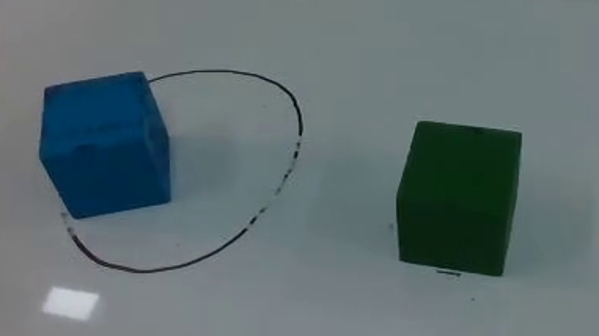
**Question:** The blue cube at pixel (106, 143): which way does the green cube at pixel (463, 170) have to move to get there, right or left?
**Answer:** left

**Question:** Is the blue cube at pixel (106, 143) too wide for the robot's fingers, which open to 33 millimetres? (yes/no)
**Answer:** Yes.

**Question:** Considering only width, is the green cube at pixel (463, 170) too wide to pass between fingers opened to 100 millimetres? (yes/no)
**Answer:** No.

